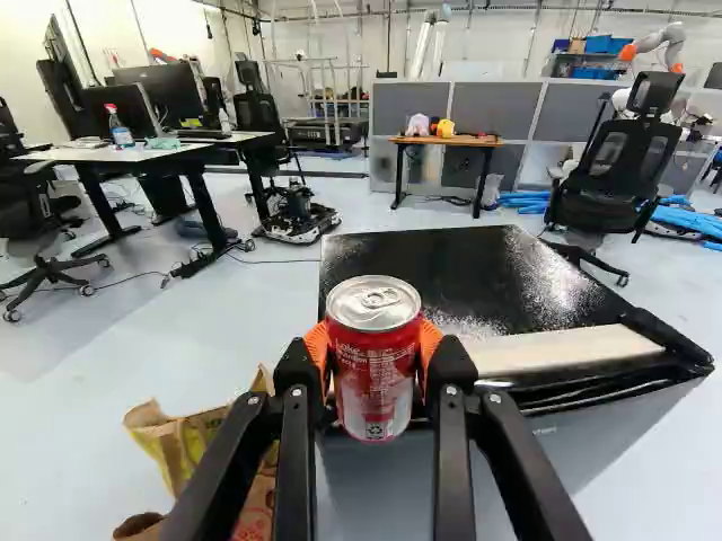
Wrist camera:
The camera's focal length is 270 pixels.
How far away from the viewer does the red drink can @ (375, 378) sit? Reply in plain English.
The red drink can @ (375, 378) appears at a camera distance of 0.5 ft.
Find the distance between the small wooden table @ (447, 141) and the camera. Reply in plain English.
From where the picture was taken, the small wooden table @ (447, 141) is about 8.0 ft away.
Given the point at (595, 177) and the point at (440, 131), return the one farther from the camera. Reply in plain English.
Of the point at (595, 177) and the point at (440, 131), the one with the larger depth is the point at (440, 131).
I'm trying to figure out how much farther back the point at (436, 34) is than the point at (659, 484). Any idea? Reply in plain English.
The difference in camera distance, the point at (436, 34) minus the point at (659, 484), is 6.4 ft.
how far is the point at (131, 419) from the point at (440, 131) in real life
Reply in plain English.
The Euclidean distance from the point at (440, 131) to the point at (131, 419) measures 9.5 ft.
